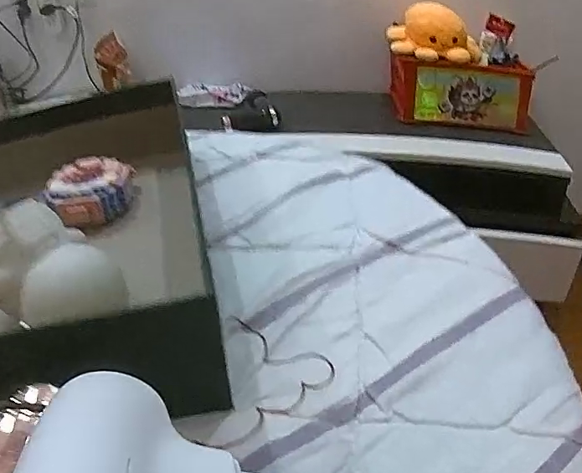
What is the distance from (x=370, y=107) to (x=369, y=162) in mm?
940

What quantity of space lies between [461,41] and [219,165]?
3.006ft

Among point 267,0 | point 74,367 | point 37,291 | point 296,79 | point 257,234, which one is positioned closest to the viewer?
point 74,367

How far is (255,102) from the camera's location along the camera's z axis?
1174 mm

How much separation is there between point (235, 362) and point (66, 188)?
152 millimetres

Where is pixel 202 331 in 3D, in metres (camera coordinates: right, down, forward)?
(-0.027, 0.029, 0.154)

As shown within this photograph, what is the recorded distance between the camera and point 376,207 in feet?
0.917

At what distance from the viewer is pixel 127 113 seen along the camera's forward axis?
0.329 metres

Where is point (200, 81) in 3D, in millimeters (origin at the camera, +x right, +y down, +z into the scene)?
(-220, -418, 1324)

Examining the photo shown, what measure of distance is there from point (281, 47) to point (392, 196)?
1.086m

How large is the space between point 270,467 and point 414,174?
0.956 meters

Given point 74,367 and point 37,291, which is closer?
point 74,367

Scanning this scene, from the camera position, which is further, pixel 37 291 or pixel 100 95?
pixel 100 95

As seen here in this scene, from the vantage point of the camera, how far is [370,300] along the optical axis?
0.221 m

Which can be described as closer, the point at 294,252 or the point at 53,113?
the point at 294,252

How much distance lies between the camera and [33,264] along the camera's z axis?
0.187 m

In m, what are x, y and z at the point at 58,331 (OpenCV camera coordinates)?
(-0.068, 0.027, 0.139)

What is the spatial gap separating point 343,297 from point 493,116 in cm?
104.7

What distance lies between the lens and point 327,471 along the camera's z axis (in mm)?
156

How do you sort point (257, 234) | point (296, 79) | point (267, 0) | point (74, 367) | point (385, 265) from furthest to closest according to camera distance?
point (296, 79) > point (267, 0) > point (257, 234) > point (385, 265) > point (74, 367)

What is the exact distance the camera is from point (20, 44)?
1227mm

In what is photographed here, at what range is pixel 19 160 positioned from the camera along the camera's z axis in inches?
12.64

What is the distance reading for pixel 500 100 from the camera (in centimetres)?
108.9
